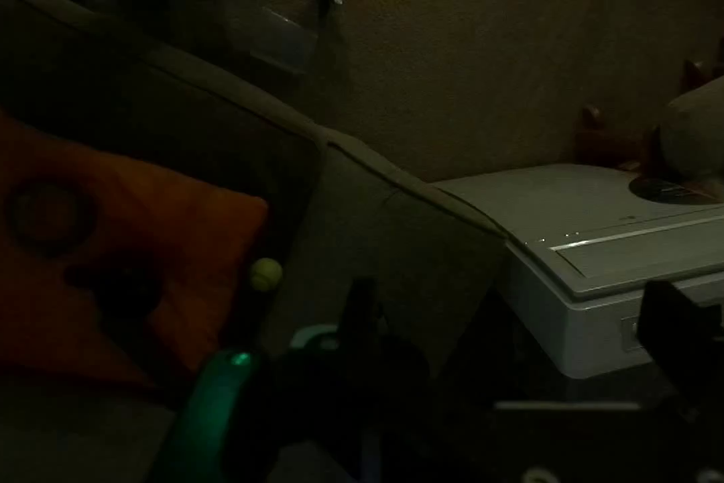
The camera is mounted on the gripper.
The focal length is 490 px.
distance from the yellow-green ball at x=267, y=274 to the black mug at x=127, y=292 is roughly 20.8 cm
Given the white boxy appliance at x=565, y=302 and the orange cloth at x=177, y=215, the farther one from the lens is the orange cloth.
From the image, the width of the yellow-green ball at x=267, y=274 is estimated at 5.8 cm.
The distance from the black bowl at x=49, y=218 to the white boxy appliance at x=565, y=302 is 74.1 cm.
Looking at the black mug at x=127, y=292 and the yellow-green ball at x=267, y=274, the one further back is the yellow-green ball.
